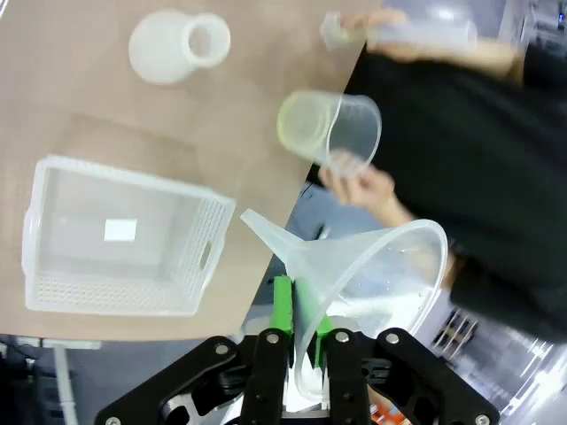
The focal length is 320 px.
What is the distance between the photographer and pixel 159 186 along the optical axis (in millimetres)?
395

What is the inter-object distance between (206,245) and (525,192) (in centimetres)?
54.9

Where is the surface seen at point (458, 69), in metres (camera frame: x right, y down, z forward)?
(0.311, -0.267, 0.476)

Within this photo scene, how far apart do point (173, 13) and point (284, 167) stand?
337mm

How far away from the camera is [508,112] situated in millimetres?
411

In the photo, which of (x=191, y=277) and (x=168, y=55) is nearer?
(x=168, y=55)

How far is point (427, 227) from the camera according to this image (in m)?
0.138

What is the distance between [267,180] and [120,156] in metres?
0.269

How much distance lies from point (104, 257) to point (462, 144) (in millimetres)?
605

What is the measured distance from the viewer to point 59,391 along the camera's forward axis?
1031 mm

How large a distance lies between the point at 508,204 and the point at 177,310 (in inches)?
22.31

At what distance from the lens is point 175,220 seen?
0.504 meters

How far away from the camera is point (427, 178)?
0.514 meters

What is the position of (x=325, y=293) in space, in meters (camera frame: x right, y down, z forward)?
(0.014, 0.027, 0.113)

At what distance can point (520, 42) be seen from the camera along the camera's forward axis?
3.245 metres

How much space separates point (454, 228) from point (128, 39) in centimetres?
57.8

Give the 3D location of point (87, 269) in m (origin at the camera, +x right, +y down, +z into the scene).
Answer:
(-0.315, 0.083, 0.439)

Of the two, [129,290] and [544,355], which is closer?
[129,290]

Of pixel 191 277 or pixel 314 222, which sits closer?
pixel 191 277

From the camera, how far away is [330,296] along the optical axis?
0.110 meters

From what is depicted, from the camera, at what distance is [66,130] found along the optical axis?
1.132 feet

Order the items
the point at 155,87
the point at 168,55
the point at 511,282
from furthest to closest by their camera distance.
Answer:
the point at 511,282 → the point at 155,87 → the point at 168,55

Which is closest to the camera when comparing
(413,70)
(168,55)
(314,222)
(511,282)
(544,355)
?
(168,55)
